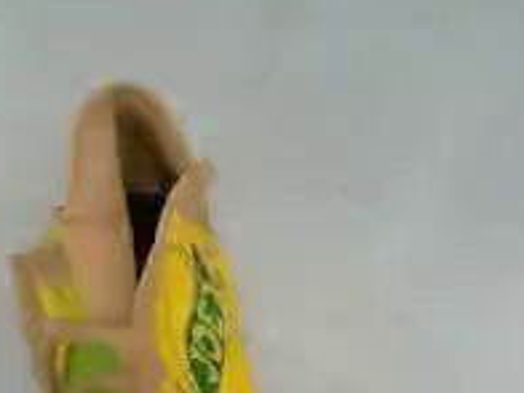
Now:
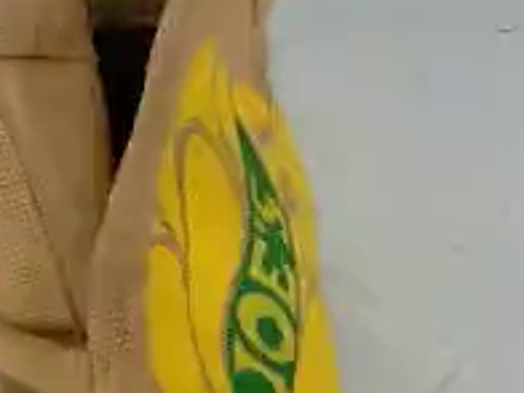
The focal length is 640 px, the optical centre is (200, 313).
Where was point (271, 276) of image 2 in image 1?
[208, 317]
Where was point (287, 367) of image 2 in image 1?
[218, 362]
